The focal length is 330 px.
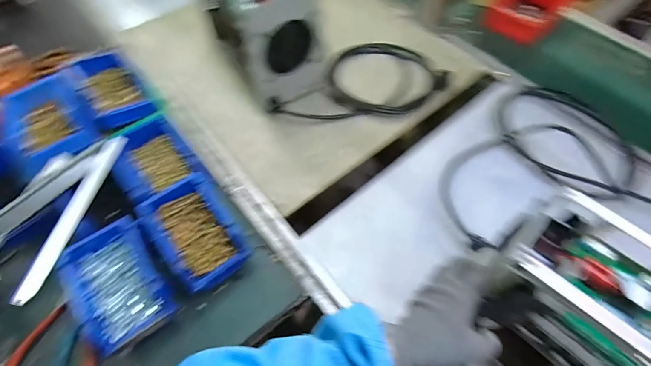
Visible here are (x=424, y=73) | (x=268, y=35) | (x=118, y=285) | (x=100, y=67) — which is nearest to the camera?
(x=118, y=285)

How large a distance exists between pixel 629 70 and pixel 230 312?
114.0 cm

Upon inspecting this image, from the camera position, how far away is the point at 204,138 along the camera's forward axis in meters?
0.69

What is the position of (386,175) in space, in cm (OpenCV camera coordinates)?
(11.6, -1.5, 62.3)

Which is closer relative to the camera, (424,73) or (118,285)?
(118,285)

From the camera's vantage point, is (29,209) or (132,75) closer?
(29,209)

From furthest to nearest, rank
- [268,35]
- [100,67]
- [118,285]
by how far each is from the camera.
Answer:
[100,67] > [268,35] > [118,285]

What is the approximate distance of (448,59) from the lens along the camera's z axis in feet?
2.48

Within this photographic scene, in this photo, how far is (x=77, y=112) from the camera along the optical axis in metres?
0.57

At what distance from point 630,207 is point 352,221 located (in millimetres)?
525

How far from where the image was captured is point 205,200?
535mm

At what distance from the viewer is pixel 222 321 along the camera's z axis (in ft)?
1.60

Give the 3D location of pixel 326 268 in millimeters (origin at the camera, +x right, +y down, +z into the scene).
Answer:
(2, 144, 556)

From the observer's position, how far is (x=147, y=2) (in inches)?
44.19

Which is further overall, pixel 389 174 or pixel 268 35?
pixel 389 174

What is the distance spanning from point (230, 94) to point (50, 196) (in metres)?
0.40

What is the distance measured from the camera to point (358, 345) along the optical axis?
0.29m

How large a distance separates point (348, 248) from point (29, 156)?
0.55 meters

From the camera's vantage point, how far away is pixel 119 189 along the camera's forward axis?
1.803 feet

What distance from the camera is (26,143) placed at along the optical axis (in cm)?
55.4

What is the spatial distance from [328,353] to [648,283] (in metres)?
0.34

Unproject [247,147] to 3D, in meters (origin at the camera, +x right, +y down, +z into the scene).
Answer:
(-0.161, -0.074, 0.682)

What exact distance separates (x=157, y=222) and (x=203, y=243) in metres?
0.08
